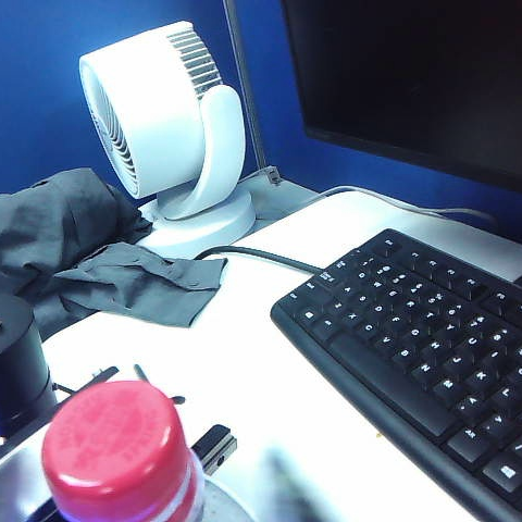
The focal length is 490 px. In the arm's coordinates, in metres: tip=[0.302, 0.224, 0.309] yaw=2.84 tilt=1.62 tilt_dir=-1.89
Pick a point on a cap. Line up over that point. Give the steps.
Cap: pixel (116, 446)
Spot straight below the gripper: (165, 500)
Gap right in the image ≈ -0.010 m
Gap up in the image ≈ 0.011 m
Image right, in the arm's axes = (cos(yaw), sin(yaw)) = (cos(2.84), sin(2.84)) = (-0.955, 0.297)
Image up, in the arm's axes = (-sin(yaw), cos(yaw)) = (-0.297, -0.955)
Move = gap right × image right + gap up × image up = -0.010 × (-0.955, 0.297) + 0.011 × (-0.297, -0.955) = (0.006, -0.013) m
Goal = tip + move = (0.302, 0.224) + (0.006, -0.013) = (0.308, 0.211) m
Distance to move = √(0.006² + (-0.013)²) = 0.014 m
Lined up before moving (within 0.02 m)? 0.014 < 0.02, so yes
